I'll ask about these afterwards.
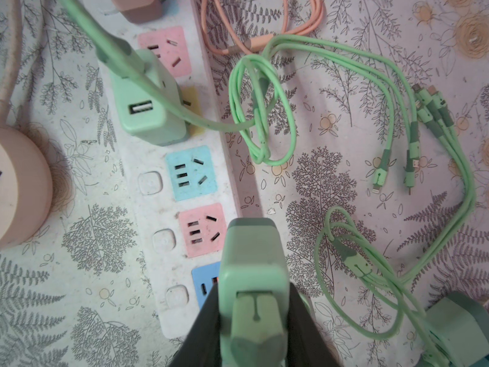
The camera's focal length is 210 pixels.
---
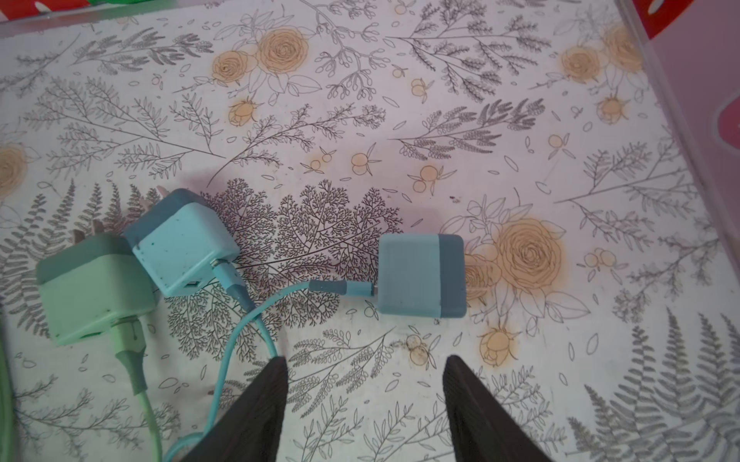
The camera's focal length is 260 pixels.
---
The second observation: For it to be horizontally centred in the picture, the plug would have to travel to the right.
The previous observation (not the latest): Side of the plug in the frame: left.
